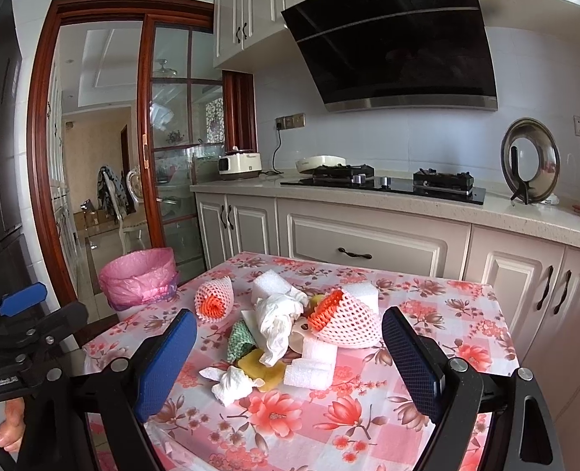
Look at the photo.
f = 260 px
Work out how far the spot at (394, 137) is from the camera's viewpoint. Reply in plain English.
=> The depth of the spot at (394, 137) is 117.4 centimeters.
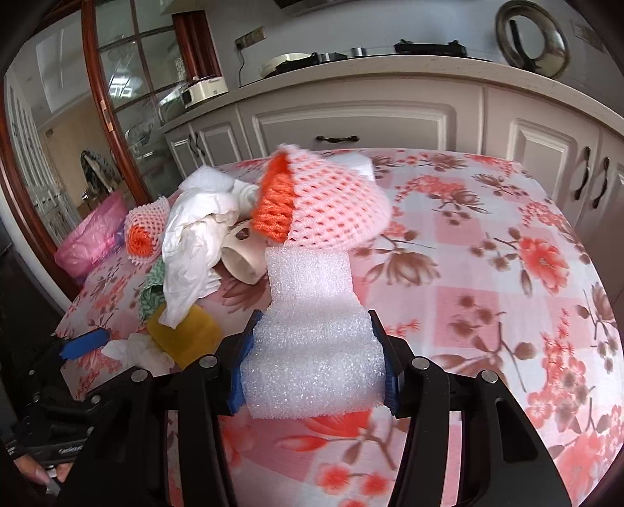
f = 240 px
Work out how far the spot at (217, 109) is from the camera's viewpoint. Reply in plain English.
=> The depth of the spot at (217, 109) is 72.4 centimeters.
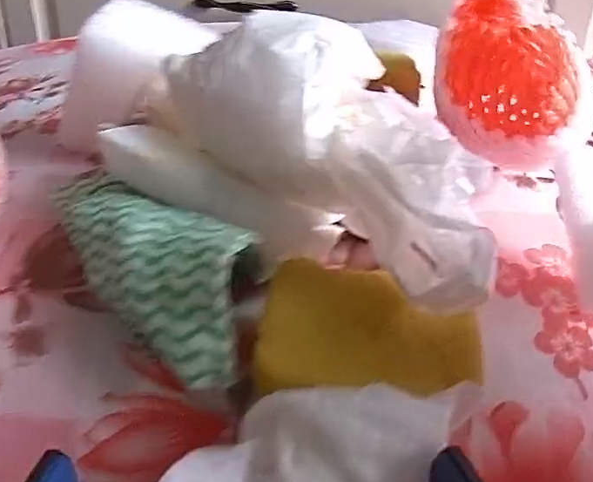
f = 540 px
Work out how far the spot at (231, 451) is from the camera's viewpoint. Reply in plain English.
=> The depth of the spot at (231, 451) is 11.9 centimeters.
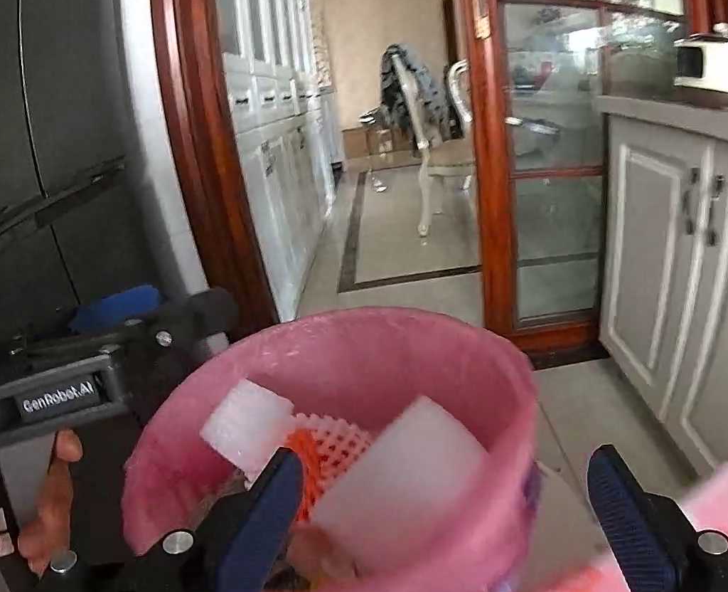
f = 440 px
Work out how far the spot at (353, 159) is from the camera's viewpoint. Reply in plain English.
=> The depth of the spot at (353, 159) is 521.6 centimeters.
